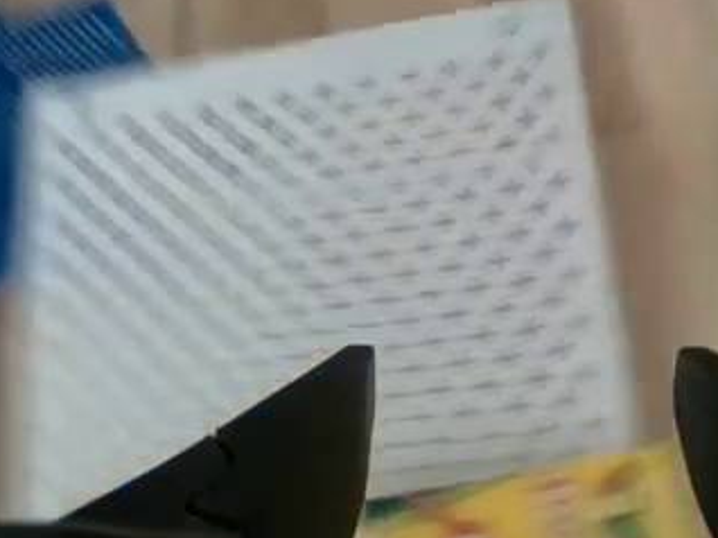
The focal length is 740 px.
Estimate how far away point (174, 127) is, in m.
0.281
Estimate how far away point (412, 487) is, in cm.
23.6
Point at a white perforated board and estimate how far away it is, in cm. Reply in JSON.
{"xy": [299, 227], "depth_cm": 26.3}
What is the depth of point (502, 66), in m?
0.259
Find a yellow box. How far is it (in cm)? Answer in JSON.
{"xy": [538, 532], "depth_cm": 20.7}
